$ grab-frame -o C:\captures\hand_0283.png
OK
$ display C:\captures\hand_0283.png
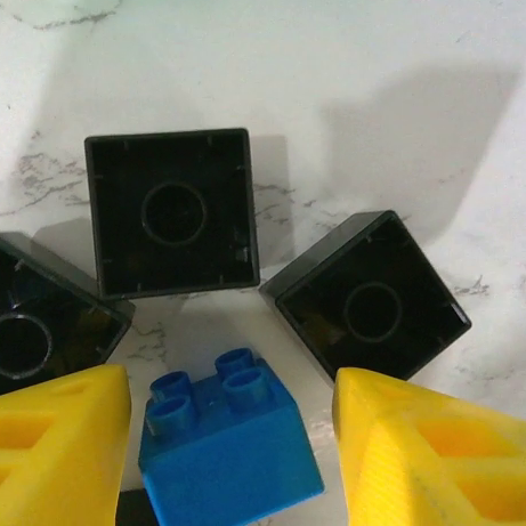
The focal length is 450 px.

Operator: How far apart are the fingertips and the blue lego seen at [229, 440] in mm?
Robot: 14 millimeters.
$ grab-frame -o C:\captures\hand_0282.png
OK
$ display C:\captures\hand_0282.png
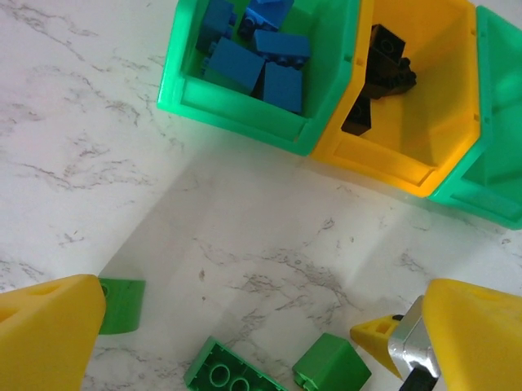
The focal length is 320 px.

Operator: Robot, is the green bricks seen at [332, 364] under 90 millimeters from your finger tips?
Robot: No.
